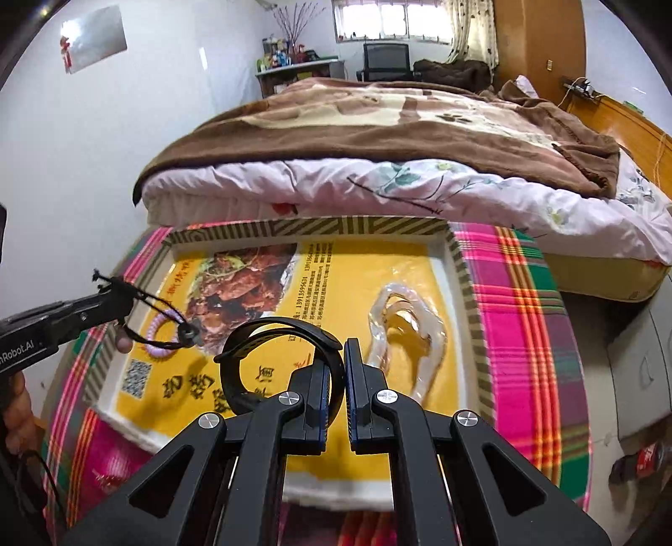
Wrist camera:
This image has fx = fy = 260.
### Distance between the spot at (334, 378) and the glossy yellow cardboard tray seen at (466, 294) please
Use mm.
Just about 130 millimetres.

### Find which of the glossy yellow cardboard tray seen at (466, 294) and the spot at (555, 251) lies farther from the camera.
The spot at (555, 251) lies farther out.

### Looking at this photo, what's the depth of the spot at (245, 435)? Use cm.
Depth: 6.1 centimetres.

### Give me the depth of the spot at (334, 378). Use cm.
That's 10.8 centimetres.

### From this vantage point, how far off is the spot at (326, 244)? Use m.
0.265 metres from the camera.

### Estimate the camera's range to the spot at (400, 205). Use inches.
Depth: 18.5 inches.

